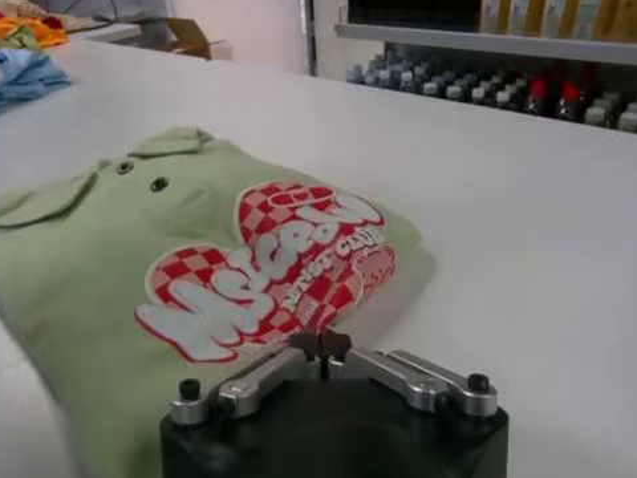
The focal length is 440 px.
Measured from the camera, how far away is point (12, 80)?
2.205ft

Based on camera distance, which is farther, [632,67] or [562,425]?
[632,67]

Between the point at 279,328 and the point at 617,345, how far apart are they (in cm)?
17.3

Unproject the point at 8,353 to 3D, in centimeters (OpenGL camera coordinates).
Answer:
(-17.8, -6.6, -24.5)

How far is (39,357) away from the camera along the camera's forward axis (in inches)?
9.18

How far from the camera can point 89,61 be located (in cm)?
85.5

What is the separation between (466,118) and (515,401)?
1.142ft

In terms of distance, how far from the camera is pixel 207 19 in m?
2.683

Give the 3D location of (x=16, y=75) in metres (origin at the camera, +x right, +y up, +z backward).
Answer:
(-0.469, 0.254, -0.670)

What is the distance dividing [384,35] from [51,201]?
116.1cm

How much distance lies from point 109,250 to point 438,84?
47.65 inches

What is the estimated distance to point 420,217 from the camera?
1.085 ft

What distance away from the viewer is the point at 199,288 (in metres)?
0.257

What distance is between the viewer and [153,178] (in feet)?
1.187

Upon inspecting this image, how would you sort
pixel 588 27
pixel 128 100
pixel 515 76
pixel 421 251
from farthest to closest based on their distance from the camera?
1. pixel 515 76
2. pixel 588 27
3. pixel 128 100
4. pixel 421 251

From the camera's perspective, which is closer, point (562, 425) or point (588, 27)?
point (562, 425)

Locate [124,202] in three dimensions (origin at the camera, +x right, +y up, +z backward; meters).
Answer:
(-0.153, 0.029, -0.341)

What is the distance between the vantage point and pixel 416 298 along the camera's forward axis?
10.24 inches

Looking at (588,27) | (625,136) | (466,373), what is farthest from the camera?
(588,27)

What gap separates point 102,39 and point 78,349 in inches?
48.64

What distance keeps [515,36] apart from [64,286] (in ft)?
3.770

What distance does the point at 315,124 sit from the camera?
1.628 feet
